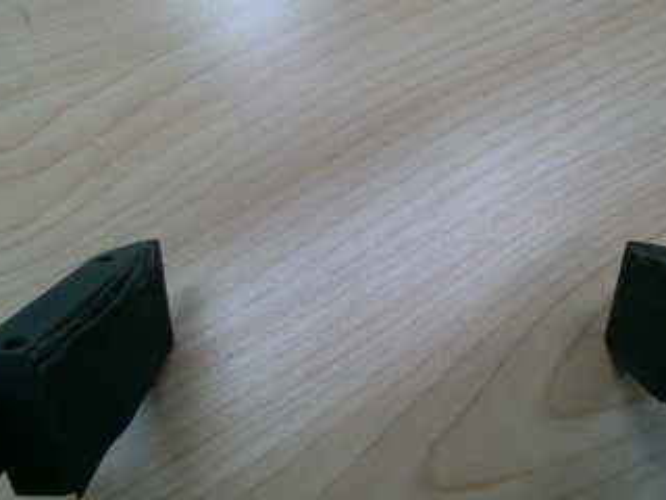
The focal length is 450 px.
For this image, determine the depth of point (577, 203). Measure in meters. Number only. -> 0.107
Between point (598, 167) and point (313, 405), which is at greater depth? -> point (598, 167)
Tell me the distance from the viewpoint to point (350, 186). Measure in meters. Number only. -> 0.111
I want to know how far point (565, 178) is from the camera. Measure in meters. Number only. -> 0.110
